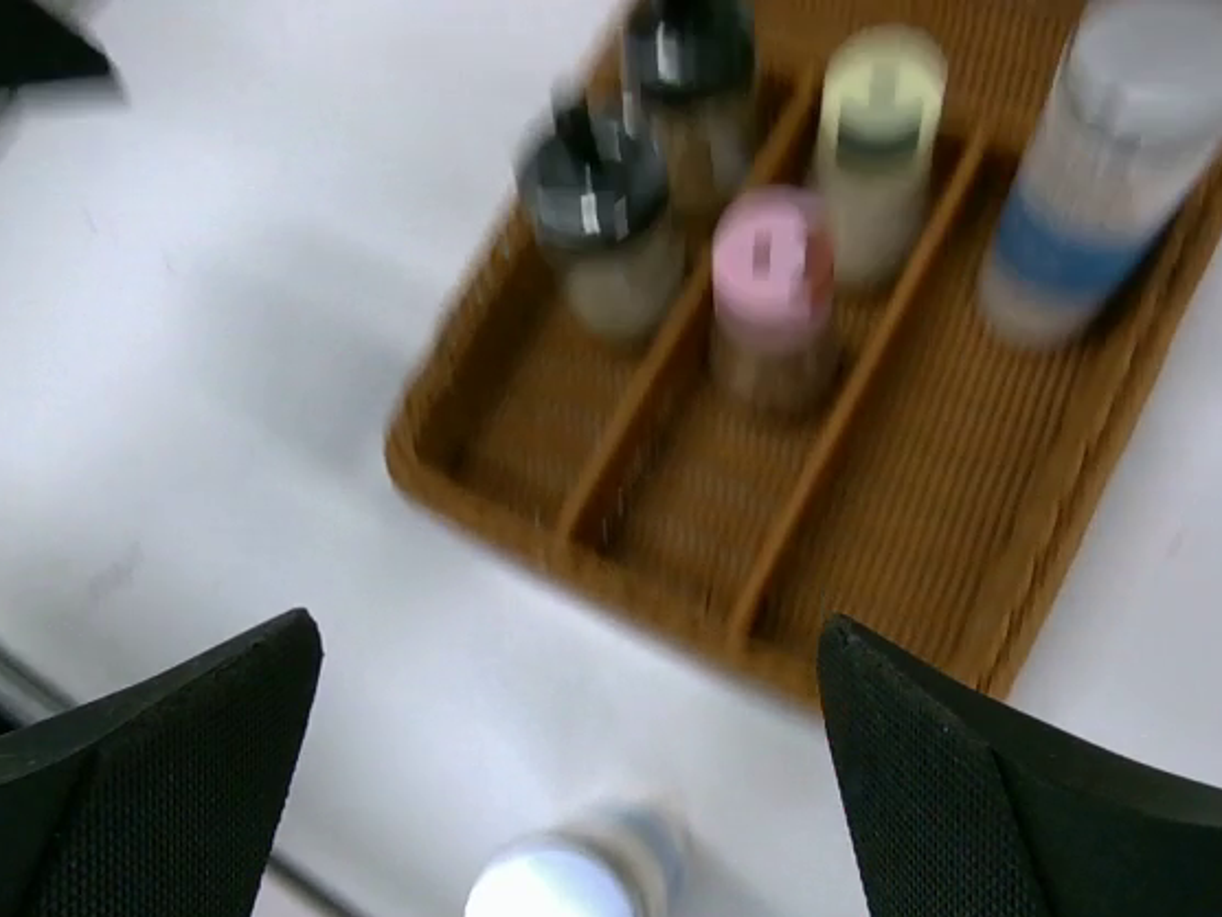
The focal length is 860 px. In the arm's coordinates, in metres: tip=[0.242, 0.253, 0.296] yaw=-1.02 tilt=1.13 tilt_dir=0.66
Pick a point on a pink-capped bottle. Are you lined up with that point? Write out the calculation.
Pink-capped bottle: at (771, 257)
Spot straight below the gripper: (718, 701)
Error right in the image ≈ 0.036 m
Error up in the image ≈ 0.162 m
Image right, in the arm's axes = (cos(yaw), sin(yaw)) = (cos(-1.02), sin(-1.02)) = (0.523, -0.852)
Image up, in the arm's axes = (-sin(yaw), cos(yaw)) = (0.852, 0.523)
Move = error right * image right + error up * image up = 0.036 * (0.523, -0.852) + 0.162 * (0.852, 0.523) = (0.157, 0.054) m
Goal = tip + move = (0.242, 0.253) + (0.157, 0.054) = (0.399, 0.307) m
Length of the move = sqrt(0.157^2 + 0.054^2) = 0.166 m
Lined up (within 0.02 m)? 0.166 >= 0.02, so no
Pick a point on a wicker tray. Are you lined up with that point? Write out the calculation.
Wicker tray: at (922, 510)
Spot straight below the gripper: (718, 701)
Error right in the image ≈ 0.099 m
Error up in the image ≈ 0.087 m
Image right, in the arm's axes = (cos(yaw), sin(yaw)) = (cos(-1.02), sin(-1.02)) = (0.523, -0.852)
Image up, in the arm's axes = (-sin(yaw), cos(yaw)) = (0.852, 0.523)
Move = error right * image right + error up * image up = 0.099 * (0.523, -0.852) + 0.087 * (0.852, 0.523) = (0.126, -0.039) m
Goal = tip + move = (0.242, 0.253) + (0.126, -0.039) = (0.368, 0.214) m
Length of the move = sqrt(0.126^2 + (-0.039)^2) = 0.132 m
Lined up (within 0.02 m)? 0.132 >= 0.02, so no
